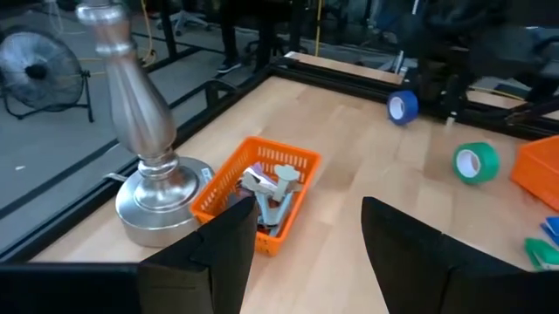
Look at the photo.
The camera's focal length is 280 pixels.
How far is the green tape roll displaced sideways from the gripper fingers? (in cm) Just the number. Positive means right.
27.5

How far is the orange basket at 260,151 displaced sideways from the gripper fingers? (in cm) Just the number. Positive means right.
-4.3

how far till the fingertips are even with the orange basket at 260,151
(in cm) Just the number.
30.1

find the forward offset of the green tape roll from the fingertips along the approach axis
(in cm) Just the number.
29.3

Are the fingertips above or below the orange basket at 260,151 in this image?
below

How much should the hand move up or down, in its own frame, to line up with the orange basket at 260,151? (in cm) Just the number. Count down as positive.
7.5

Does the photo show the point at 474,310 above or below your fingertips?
below

